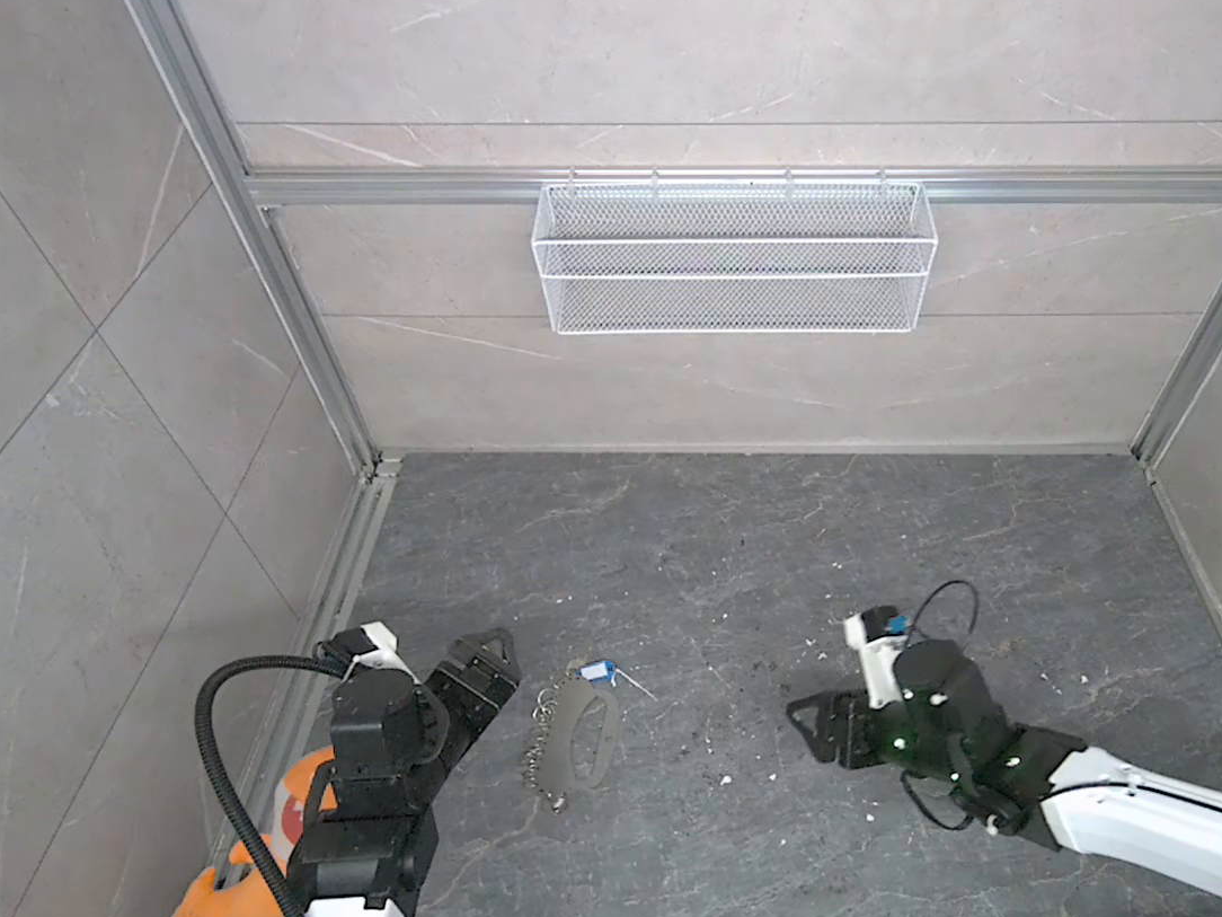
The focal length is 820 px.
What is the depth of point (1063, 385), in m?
1.177
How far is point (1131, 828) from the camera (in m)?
0.551
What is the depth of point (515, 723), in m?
0.954
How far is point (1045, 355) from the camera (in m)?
1.135
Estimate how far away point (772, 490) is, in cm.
119.1
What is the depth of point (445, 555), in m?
1.115
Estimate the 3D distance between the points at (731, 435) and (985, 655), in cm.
48.6
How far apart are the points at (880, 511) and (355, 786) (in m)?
0.787
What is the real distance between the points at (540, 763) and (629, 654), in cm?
16.7
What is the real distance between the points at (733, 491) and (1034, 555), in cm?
42.3
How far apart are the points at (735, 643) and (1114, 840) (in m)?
0.526
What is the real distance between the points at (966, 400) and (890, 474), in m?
0.153
